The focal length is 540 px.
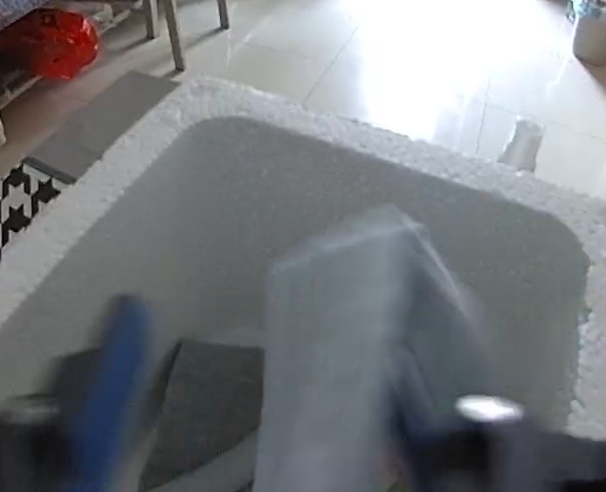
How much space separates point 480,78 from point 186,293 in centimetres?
197.6

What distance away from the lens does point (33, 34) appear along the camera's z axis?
4.999 ft

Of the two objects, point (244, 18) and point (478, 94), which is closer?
point (478, 94)

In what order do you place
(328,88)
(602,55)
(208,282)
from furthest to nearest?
(602,55) → (328,88) → (208,282)

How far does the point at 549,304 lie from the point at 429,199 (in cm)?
5.4

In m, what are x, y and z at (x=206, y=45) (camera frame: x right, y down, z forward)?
(-0.374, -0.780, 1.967)

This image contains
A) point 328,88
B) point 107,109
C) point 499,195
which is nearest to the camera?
point 499,195

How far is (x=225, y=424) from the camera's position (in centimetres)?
22.2

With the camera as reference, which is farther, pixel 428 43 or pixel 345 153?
pixel 428 43

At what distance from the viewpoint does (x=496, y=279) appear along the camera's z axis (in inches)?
6.97

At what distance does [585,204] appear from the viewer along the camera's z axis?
0.16 m

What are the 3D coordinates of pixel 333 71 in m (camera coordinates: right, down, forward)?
(0.120, -0.634, 1.890)

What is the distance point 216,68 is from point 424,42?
0.89 meters

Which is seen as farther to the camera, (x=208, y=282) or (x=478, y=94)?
(x=478, y=94)

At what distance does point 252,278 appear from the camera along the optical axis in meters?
0.23

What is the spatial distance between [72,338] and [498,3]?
2811 millimetres

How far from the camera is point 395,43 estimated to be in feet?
6.75

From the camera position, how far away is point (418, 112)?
175.8cm

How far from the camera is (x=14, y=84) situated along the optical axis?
1513 millimetres

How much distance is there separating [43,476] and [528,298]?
15.4 centimetres

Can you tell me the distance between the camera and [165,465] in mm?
215

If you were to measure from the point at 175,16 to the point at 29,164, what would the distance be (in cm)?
146.6

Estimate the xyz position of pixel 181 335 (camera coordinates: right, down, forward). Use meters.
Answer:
(-0.053, 0.041, 0.232)
